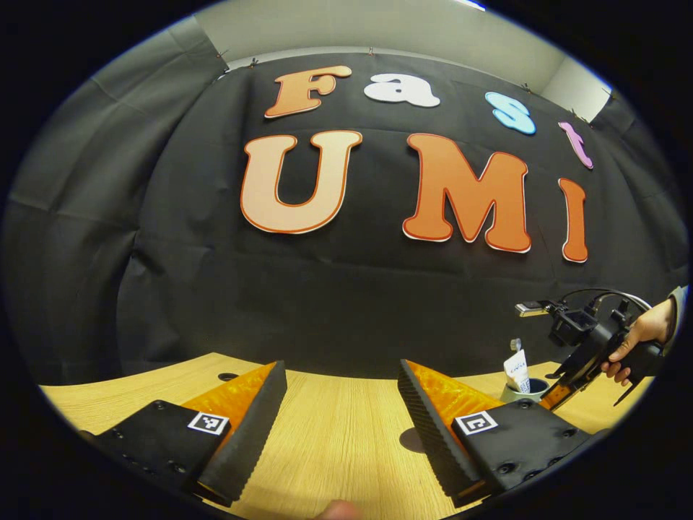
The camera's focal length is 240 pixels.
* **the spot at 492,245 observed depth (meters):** 0.505
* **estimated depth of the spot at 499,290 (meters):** 0.510
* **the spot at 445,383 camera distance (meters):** 0.099
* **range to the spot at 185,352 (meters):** 0.556
